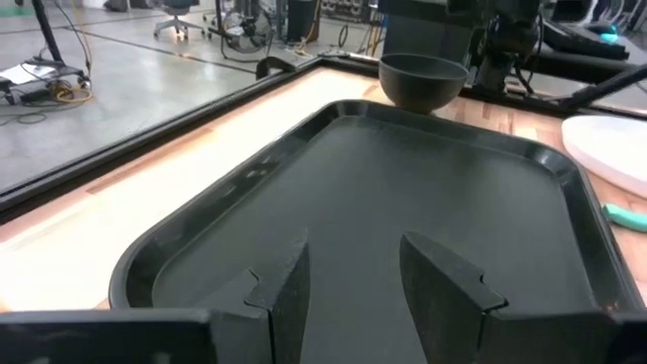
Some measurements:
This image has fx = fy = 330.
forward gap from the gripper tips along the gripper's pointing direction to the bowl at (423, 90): 39 cm
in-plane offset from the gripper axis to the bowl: 13 cm to the right; 2 cm up
